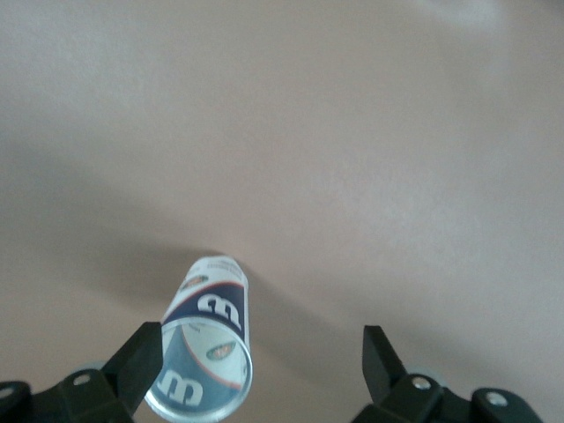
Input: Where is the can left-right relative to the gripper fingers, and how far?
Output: 5.2 cm left
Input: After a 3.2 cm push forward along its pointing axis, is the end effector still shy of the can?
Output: Yes
